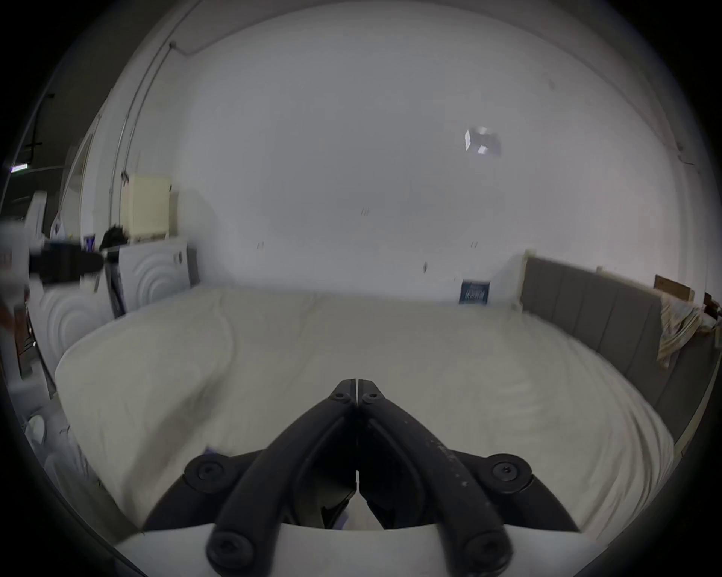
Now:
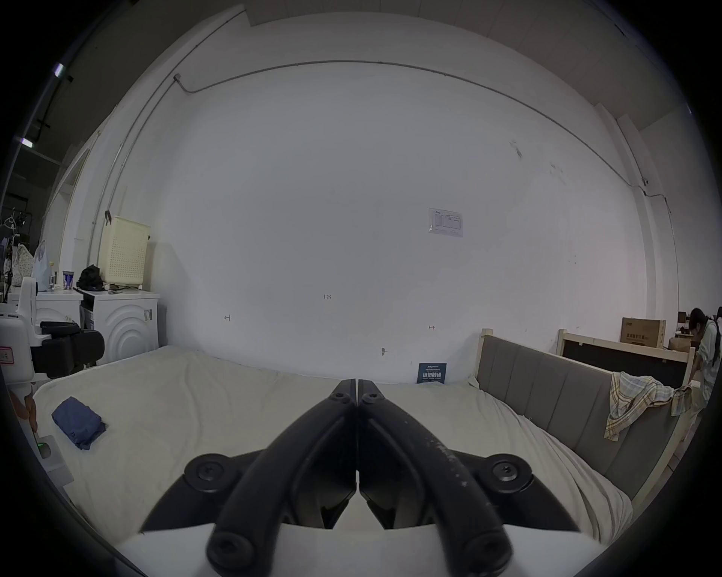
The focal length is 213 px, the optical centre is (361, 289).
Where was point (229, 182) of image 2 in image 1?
[249, 115]
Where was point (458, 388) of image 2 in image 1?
[501, 312]
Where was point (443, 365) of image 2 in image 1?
[487, 285]
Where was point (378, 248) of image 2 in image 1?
[415, 161]
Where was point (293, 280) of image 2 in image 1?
[328, 197]
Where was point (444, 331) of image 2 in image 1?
[487, 248]
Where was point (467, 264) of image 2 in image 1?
[508, 181]
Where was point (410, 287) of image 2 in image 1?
[450, 200]
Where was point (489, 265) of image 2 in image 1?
[530, 185]
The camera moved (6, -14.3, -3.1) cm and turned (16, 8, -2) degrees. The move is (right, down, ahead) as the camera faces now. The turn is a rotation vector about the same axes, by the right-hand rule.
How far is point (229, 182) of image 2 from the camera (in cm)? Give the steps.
Match in image 1: (249, 115)
Lens distortion: too large to triangulate
Estimated depth ≈ 118.4 cm
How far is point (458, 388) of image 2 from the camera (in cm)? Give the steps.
Match in image 1: (501, 312)
Lens distortion: too large to triangulate
Estimated depth ≈ 101.6 cm
